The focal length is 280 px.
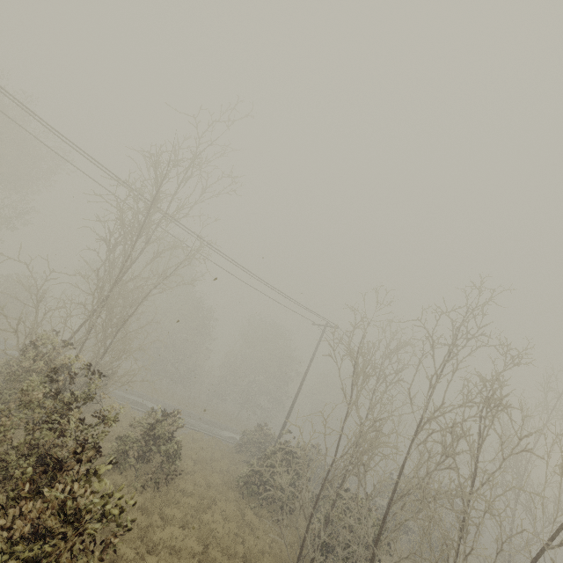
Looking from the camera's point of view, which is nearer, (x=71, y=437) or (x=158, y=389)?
(x=71, y=437)

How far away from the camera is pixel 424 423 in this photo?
28.7ft

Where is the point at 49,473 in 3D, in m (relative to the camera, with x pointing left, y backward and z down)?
(3.98, -4.84, 3.30)

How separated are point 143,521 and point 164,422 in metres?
3.66

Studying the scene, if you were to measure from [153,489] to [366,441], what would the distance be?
856cm

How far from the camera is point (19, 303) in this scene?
28.9 metres

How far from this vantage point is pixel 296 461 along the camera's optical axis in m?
15.2

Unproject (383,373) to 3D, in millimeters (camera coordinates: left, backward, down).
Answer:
(-4830, -13266, 4332)

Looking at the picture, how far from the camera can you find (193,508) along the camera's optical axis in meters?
11.1

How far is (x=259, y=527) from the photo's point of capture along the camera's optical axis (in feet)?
39.5

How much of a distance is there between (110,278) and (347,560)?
14825 millimetres

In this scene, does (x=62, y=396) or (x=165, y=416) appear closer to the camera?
(x=62, y=396)

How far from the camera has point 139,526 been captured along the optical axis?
8.27 metres

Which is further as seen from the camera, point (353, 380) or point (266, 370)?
point (266, 370)

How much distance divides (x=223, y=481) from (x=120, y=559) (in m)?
9.48

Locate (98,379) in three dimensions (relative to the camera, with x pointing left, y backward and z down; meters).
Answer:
(4.88, -7.52, 2.62)

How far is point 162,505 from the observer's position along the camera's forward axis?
384 inches

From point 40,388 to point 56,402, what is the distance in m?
0.51

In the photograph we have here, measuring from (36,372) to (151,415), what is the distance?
14.5 ft

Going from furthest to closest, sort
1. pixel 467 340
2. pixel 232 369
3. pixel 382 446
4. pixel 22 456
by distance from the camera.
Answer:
pixel 232 369 > pixel 382 446 > pixel 467 340 > pixel 22 456

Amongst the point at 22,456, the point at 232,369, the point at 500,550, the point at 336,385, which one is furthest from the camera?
the point at 336,385

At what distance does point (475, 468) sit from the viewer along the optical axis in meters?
7.77
